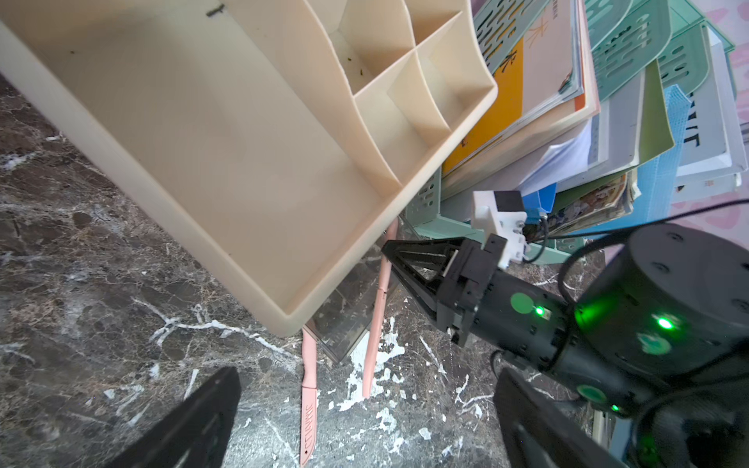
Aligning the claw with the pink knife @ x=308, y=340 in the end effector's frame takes 76 mm left and 188 mm down.
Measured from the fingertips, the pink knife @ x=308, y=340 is 278 mm away.
